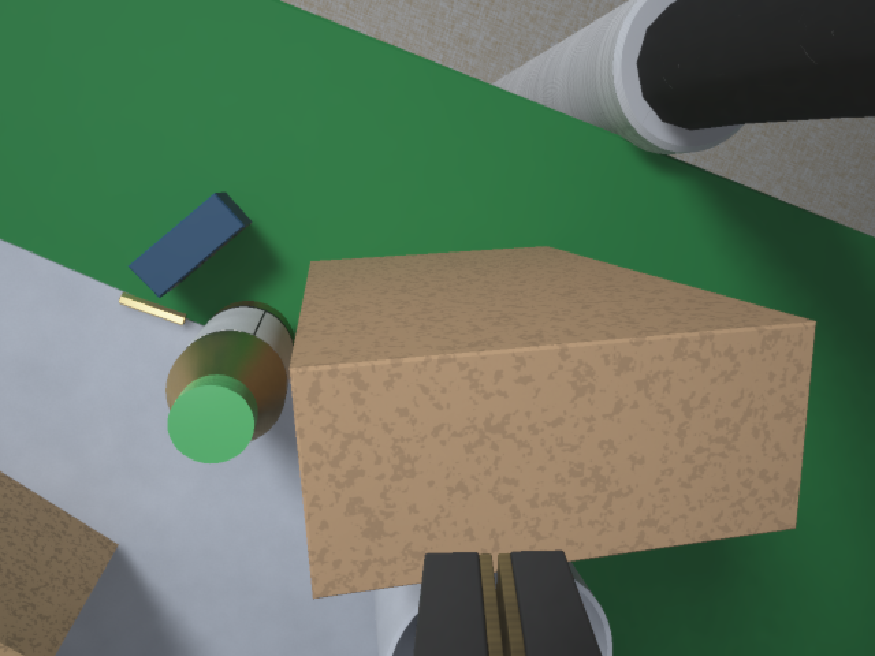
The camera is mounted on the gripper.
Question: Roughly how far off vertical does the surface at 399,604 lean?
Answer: 0 deg.

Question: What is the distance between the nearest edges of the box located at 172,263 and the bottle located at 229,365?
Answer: 23 mm.

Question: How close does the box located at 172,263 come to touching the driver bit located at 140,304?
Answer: 11 mm.

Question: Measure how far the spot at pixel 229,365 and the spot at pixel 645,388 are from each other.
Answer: 159 mm.

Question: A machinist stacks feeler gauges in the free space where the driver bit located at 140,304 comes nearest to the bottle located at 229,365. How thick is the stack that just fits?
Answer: 11 mm.

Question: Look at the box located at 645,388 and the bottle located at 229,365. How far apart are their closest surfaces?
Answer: 12 mm.

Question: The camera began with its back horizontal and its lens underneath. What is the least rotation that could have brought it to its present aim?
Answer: 16 deg.

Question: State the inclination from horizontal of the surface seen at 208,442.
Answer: 0 deg.

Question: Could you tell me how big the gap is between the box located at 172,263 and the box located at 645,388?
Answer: 36 mm.

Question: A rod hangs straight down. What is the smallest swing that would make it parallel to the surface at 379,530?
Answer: 90 deg.

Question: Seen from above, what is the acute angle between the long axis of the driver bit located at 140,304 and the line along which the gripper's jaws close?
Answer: 24 deg.

